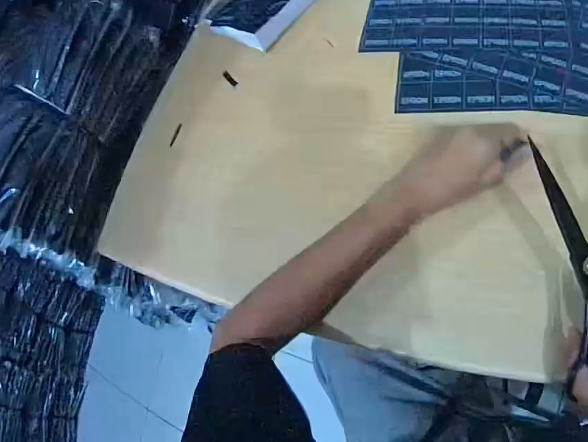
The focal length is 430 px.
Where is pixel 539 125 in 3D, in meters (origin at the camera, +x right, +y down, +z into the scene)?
(0.263, -0.098, 0.398)

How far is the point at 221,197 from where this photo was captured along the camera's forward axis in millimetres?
534

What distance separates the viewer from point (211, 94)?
1.997 feet

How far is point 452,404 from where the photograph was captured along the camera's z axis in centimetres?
57.1

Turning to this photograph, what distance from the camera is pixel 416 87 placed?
0.48 metres

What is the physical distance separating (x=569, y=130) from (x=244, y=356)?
395 mm

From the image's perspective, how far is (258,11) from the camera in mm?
584

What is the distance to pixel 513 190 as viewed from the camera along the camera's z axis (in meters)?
0.40

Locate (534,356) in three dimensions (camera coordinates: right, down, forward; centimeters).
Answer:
(21.5, 13.5, 34.0)

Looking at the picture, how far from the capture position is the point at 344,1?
0.58 meters

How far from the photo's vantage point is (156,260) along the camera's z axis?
569 mm

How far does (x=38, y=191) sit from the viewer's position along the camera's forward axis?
1.687 ft

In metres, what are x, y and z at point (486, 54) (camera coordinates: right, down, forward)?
(0.233, -0.203, 0.458)
